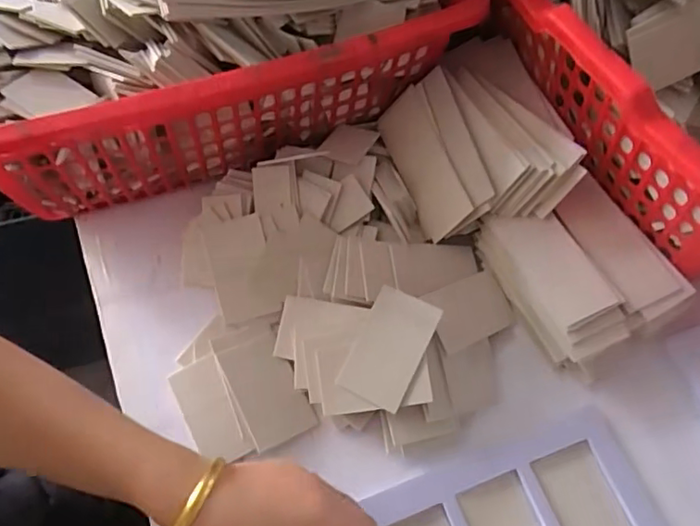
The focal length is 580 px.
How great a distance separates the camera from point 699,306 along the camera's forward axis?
1.665 feet

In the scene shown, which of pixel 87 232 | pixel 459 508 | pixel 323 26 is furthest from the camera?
pixel 87 232

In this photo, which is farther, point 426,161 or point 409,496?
point 426,161

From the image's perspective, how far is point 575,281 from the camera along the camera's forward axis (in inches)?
18.68

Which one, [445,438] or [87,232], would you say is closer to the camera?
[445,438]

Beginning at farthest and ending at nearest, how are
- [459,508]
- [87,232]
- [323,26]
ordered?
1. [87,232]
2. [323,26]
3. [459,508]

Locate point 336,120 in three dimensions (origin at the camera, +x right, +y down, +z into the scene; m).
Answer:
(-0.013, -0.136, 0.557)

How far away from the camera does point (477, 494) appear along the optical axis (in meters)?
0.45

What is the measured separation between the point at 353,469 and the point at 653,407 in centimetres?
25.4

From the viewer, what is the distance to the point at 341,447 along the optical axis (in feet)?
1.52

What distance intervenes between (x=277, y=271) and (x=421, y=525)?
0.771 ft

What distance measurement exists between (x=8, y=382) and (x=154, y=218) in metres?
0.25

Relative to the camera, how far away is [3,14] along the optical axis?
17.90 inches

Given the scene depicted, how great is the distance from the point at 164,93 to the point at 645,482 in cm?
48.0

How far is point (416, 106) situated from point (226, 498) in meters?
0.38

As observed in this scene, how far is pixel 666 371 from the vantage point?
0.49m

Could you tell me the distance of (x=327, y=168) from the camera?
1.746 ft

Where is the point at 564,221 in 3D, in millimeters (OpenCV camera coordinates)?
(187, -36, 507)

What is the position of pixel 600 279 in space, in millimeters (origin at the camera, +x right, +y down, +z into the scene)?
(207, 13, 480)

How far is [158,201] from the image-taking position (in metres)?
0.56

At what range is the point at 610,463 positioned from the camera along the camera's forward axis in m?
0.47

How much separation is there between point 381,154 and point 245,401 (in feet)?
0.85

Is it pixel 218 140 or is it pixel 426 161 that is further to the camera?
pixel 426 161
